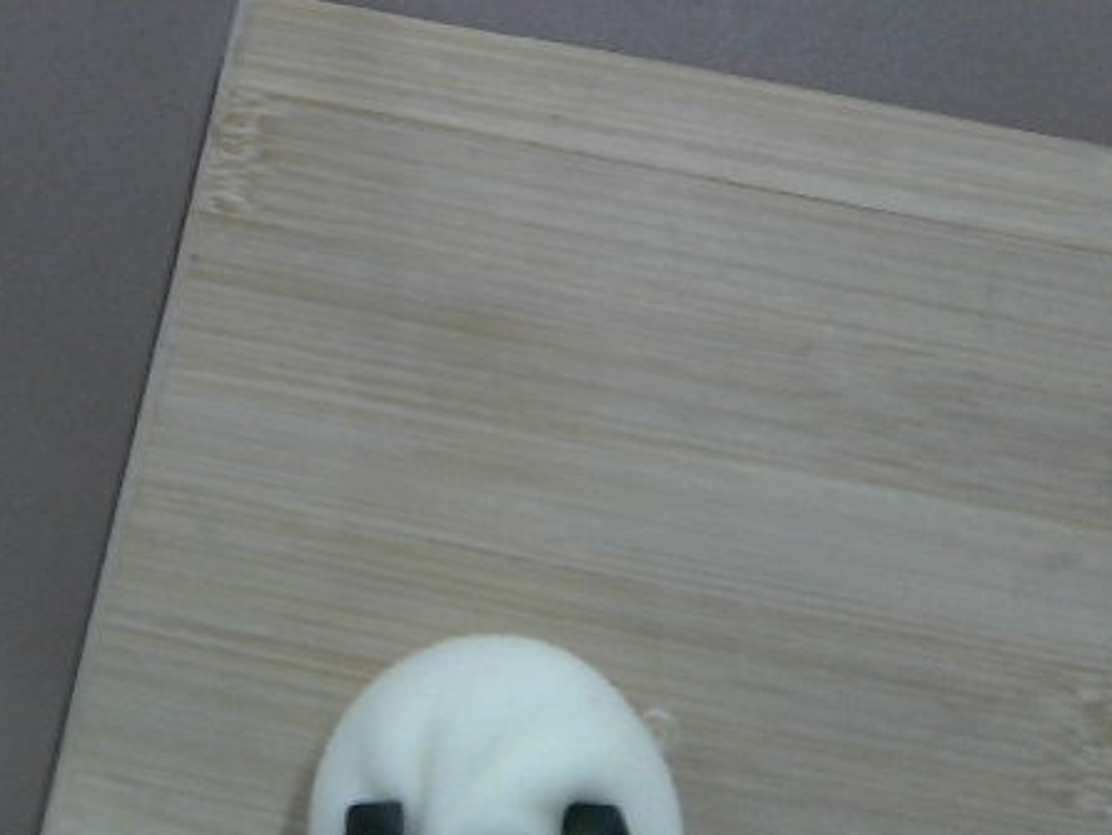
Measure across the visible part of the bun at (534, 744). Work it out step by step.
Physical span ≈ 4.9 cm
Endpoints: (325, 744), (656, 744)
Span in the image = 656 − 325 = 331 px
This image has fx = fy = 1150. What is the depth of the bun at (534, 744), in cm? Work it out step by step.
Depth = focal length × physical span / span in the image = 1150 × 4.9 / 331 = 17.0 cm
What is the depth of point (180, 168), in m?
0.21
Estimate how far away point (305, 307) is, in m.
0.19
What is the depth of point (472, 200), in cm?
19.9
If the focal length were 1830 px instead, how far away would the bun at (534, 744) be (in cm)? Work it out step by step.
Depth = focal length × physical span / span in the image = 1830 × 4.9 / 331 = 27.1 cm
